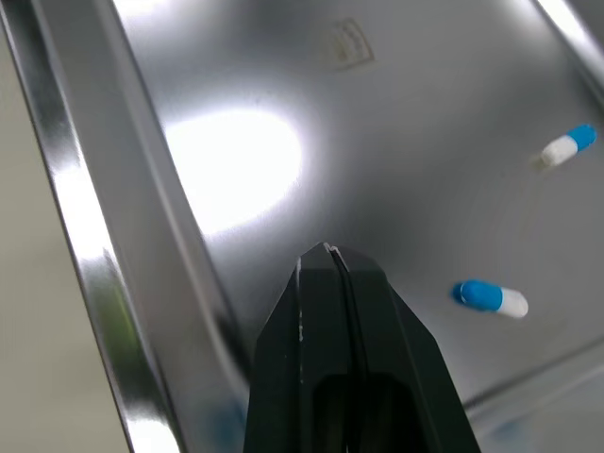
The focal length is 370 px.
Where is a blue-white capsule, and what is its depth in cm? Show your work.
Pixel: (483, 296)
Opposite edges: (454, 289), (527, 307)
Span in pixels = sqrt((527 - 454)**2 + (307 - 289)**2) = 75 px
True span ~ 2.5 cm
Depth = focal length * true span / span in pixels = 370 * 2.5 / 75 = 12.3 cm
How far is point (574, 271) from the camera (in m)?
0.124
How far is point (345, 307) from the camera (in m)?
0.068
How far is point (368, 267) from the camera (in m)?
0.078
